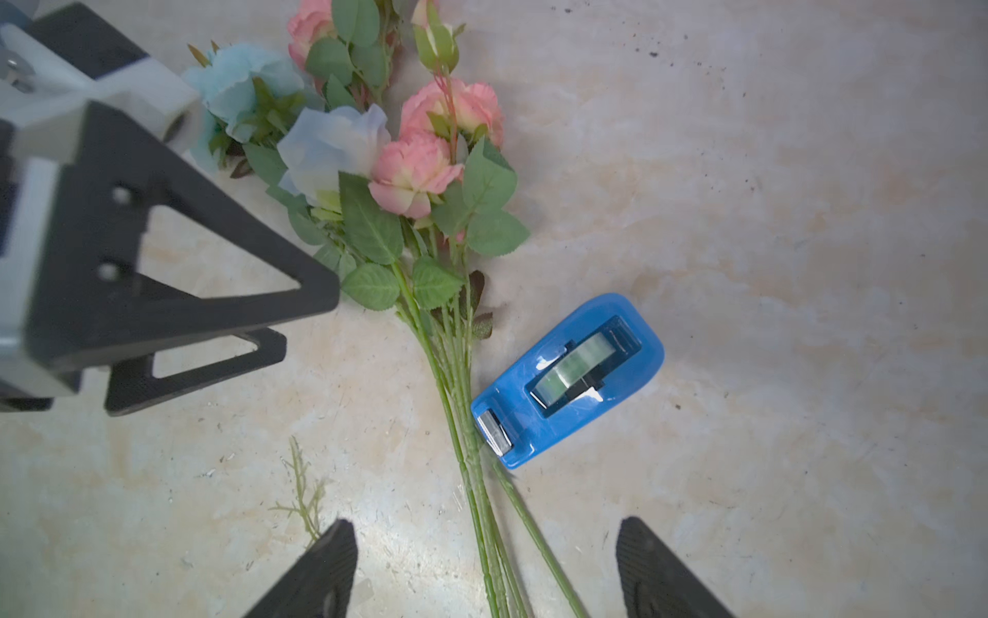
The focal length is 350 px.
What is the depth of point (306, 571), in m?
0.073
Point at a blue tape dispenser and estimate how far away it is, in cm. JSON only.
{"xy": [598, 357], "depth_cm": 18.7}
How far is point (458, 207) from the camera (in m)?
0.225
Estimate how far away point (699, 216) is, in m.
0.240
